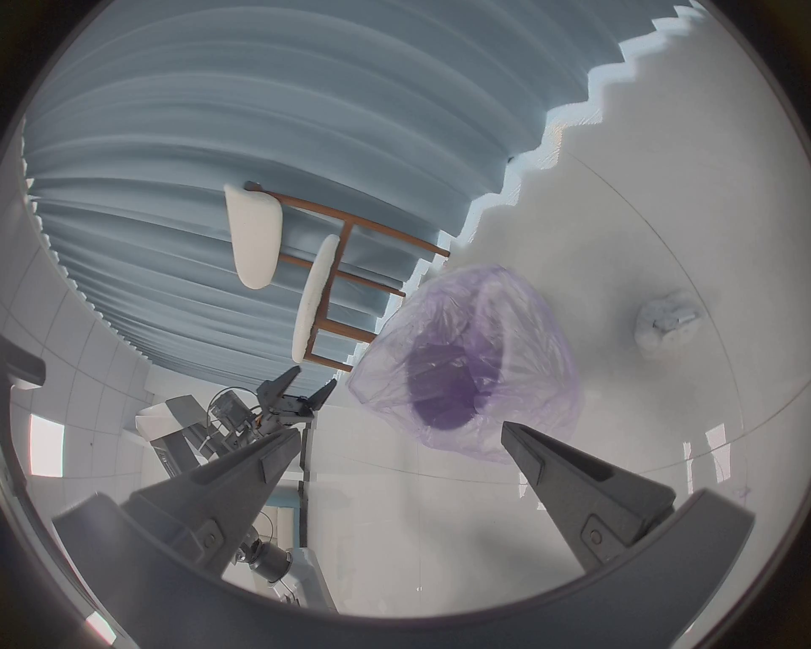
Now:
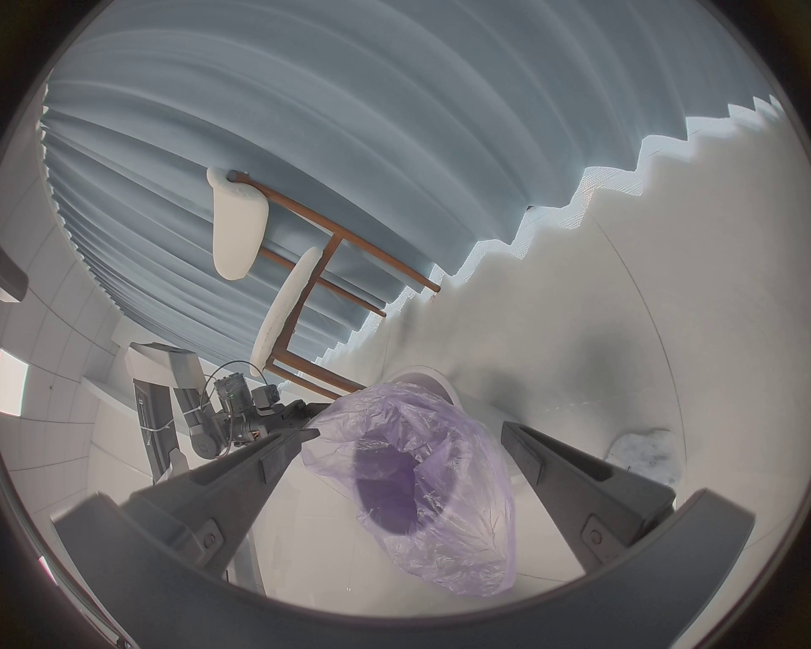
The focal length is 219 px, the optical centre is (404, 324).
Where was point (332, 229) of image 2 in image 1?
[343, 217]
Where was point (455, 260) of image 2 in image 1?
[457, 222]
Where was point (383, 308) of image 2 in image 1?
[401, 288]
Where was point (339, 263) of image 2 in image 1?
[354, 253]
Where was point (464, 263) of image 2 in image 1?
[465, 223]
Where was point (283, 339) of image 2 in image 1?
[321, 312]
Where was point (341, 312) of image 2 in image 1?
[363, 301]
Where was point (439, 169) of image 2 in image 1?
[423, 142]
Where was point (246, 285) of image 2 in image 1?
[272, 295]
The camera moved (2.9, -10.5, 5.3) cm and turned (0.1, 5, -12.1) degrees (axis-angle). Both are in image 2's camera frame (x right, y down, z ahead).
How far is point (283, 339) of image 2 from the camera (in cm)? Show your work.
Match in image 1: (321, 312)
Lens distortion: too large to triangulate
Estimated depth ~ 43.5 cm
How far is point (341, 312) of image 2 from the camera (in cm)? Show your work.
Match in image 1: (363, 301)
Lens distortion: small
Without the rotation = (363, 301) rotated by (-0.1, -5, 12.1) degrees = (349, 291)
Parallax in y = 291 - 312 = -21 px
Pixels from centre = 291 - 324 = -33 px
Depth = (focal length * move down - pixels from centre * move ahead) / parallax = (219 * (-10.5) - (-33) * 5.3) / (-21) = (-2299.5 - (-174.9)) / (-21) = -2124.6 / (-21) = 101.2 cm
